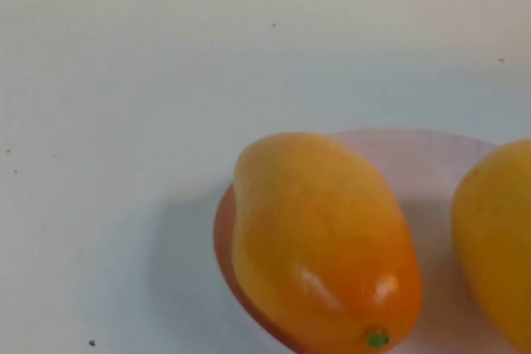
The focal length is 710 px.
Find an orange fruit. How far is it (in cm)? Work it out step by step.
Position in the image: (326, 260)
Opposite edges: (233, 245), (412, 245)
Size in pixels = 412 − 233 = 179 px
True size ≈ 6.3 cm
Depth = focal length × true size / size in pixels = 710 × 6.3 / 179 = 25.0 cm
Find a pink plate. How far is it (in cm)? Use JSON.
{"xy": [424, 162], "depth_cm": 36.3}
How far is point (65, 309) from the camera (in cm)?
30.2
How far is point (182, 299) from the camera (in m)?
0.304
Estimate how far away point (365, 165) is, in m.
0.282
